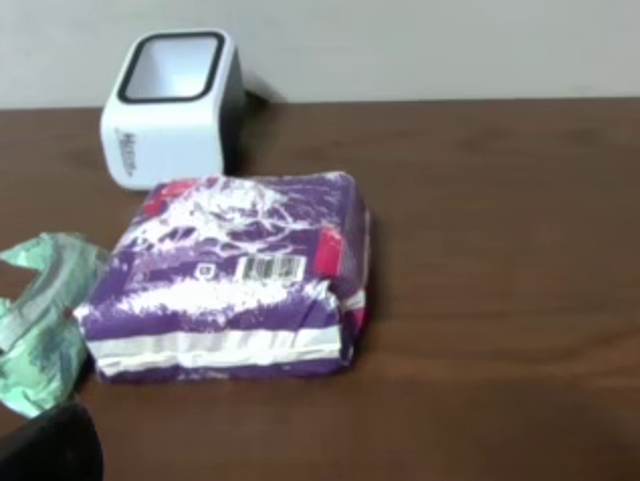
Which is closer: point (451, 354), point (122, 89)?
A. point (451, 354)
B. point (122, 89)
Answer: A
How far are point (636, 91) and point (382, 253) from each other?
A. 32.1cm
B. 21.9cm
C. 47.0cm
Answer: A
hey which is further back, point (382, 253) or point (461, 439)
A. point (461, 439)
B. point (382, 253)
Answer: B
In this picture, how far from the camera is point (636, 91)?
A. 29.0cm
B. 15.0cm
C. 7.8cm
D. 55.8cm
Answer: D
